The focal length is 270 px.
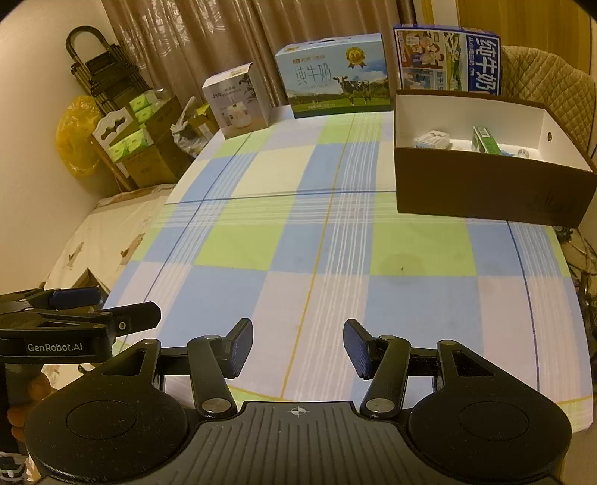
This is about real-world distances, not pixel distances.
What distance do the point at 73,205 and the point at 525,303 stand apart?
205.5 cm

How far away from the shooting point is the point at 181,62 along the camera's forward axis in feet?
4.610

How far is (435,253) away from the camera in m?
0.351

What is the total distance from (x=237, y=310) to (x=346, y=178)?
30.7 cm

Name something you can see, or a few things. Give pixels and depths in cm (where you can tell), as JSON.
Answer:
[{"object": "padded chair", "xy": [552, 97]}, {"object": "green carton", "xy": [485, 141], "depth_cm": 38.8}, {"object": "humidifier box", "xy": [239, 101], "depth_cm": 65.6}, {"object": "small white-and-blue pack", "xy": [433, 140], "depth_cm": 42.6}, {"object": "brown box", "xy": [485, 187], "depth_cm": 31.6}, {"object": "small bottle", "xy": [522, 153]}]

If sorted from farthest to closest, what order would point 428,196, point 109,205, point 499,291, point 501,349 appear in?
point 109,205 → point 428,196 → point 499,291 → point 501,349

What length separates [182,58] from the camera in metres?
1.379

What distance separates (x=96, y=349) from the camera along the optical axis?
10.2 centimetres

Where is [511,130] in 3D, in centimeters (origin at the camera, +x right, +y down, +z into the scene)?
(45.1, -27.1, 41.3)

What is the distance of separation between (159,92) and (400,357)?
1.762 metres

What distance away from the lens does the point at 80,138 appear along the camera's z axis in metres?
1.110

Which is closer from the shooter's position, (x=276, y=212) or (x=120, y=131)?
(x=276, y=212)

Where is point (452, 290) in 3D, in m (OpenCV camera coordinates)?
(0.194, 0.041, 0.310)

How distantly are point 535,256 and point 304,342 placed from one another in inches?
13.82

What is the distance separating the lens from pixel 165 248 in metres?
0.514

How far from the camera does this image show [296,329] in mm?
338

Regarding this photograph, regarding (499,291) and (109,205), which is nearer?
(499,291)

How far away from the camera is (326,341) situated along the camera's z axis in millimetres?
318
